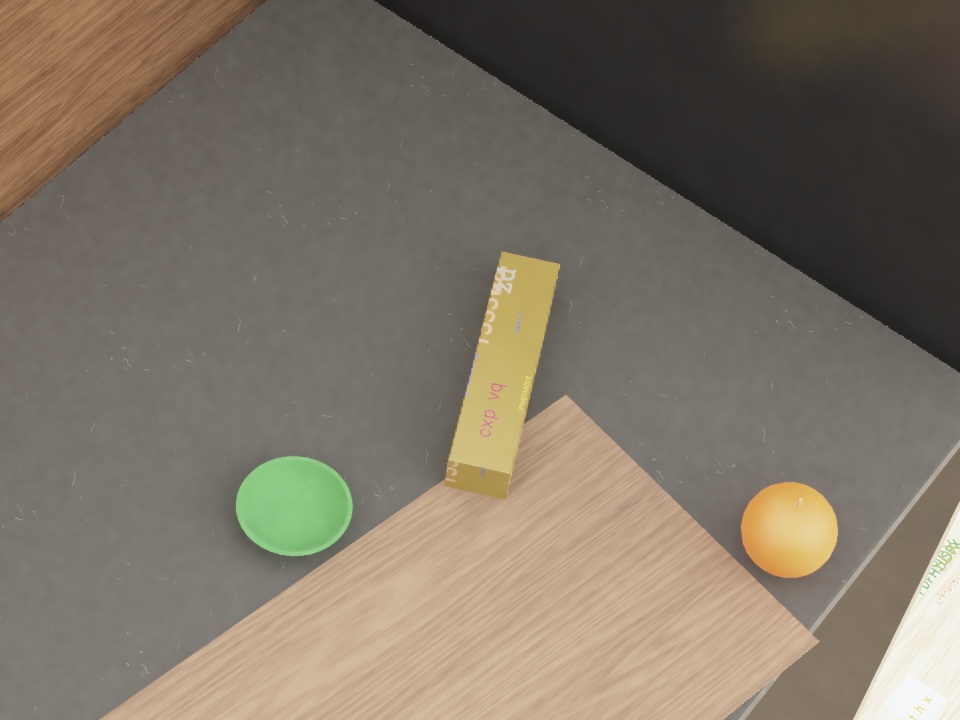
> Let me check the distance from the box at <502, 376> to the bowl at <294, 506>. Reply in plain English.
About 18 cm, straight-line.
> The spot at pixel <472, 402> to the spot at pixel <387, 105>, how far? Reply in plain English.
approx 32 cm
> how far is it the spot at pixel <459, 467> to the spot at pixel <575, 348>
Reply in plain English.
That's roughly 16 cm.
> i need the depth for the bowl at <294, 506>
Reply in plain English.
It's roughly 166 cm from the lens.
